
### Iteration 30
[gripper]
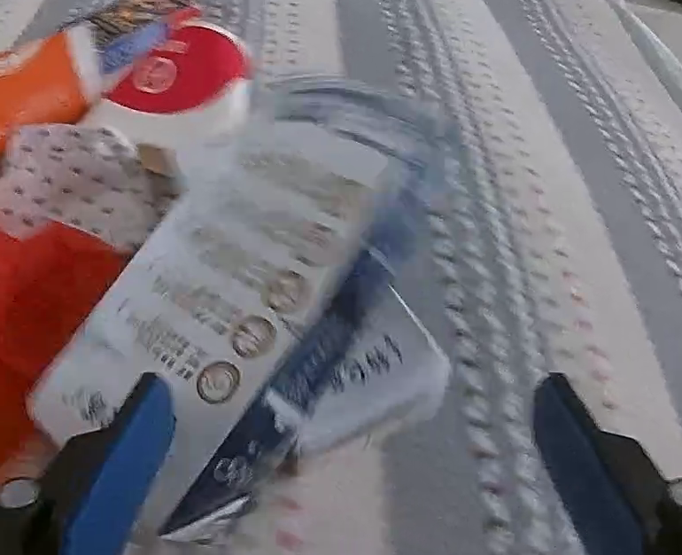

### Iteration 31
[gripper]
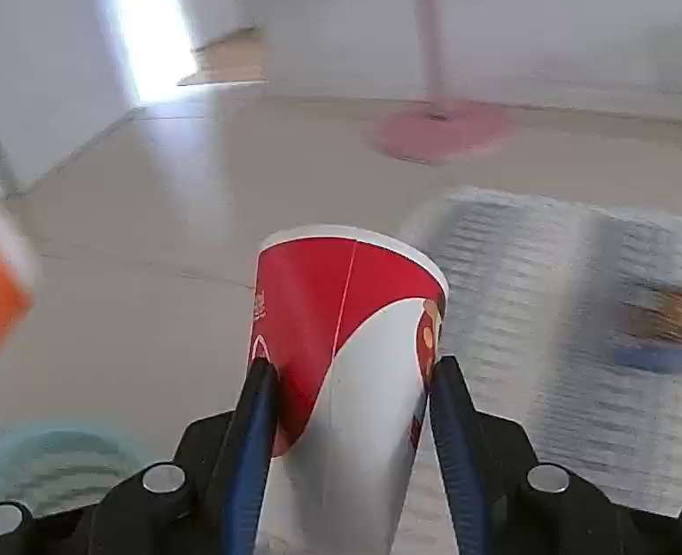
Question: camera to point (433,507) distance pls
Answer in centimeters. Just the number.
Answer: 24.5

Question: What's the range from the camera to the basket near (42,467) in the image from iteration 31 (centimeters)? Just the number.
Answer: 42.4

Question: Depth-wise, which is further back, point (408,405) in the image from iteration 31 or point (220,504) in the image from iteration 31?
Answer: point (408,405) in the image from iteration 31

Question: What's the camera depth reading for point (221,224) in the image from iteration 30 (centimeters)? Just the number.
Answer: 14.4

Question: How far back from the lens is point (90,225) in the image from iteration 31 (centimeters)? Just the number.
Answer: 144.3

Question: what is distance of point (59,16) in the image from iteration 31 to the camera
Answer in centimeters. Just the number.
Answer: 173.3

